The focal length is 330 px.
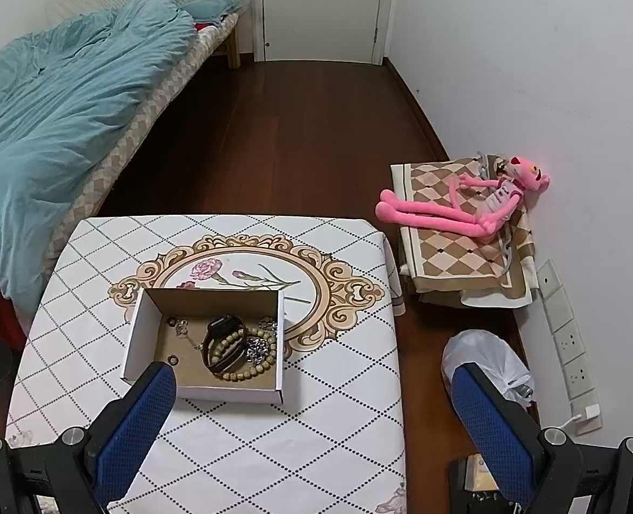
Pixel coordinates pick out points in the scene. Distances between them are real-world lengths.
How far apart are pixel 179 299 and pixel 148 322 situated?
0.171ft

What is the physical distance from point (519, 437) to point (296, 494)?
0.328 metres

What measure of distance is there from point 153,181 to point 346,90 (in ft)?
4.107

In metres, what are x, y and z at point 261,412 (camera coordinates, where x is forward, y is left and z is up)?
(0.359, 0.065, -0.183)

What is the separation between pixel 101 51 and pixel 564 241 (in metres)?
1.792

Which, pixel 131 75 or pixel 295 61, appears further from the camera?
pixel 295 61

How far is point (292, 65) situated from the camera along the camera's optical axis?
82.63 inches

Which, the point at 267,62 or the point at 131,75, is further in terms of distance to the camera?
the point at 267,62

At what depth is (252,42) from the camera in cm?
199.5

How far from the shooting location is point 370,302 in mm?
456

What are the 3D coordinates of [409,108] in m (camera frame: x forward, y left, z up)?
(1.749, -0.542, 0.868)

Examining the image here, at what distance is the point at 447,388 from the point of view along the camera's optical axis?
76.5cm

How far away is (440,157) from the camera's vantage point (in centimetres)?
138.5

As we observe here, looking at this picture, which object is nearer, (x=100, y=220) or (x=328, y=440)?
(x=328, y=440)

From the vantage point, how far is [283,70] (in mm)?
2020

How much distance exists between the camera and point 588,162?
1.758ft

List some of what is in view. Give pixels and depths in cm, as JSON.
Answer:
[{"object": "box", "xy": [202, 391], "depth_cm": 31.9}]

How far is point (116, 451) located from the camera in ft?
0.206
